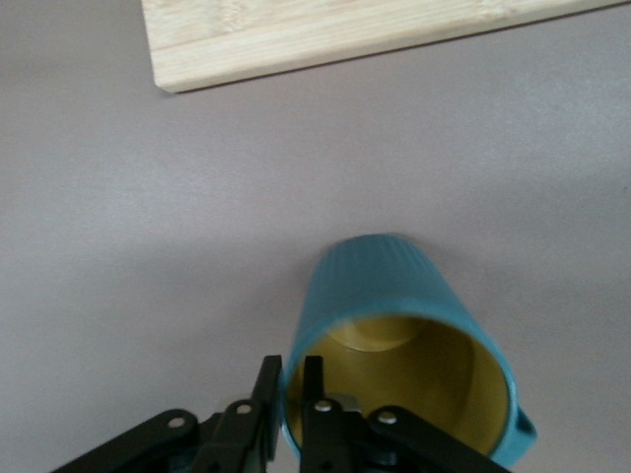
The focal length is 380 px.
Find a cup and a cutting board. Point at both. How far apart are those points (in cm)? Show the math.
Cup: at (397, 340), depth ≈ 23.1 cm
Cutting board: at (207, 43), depth ≈ 22.4 cm
Gap across the image ≈ 21.0 cm
Depth gap = 23.1 - 22.4 = 0.7 cm
Total distance = √(gap across the image² + depth gap²) = √(21.0² + 0.7²) = 21.0 cm
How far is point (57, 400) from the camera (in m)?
0.30
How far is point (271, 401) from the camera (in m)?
0.13
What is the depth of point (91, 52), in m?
0.26
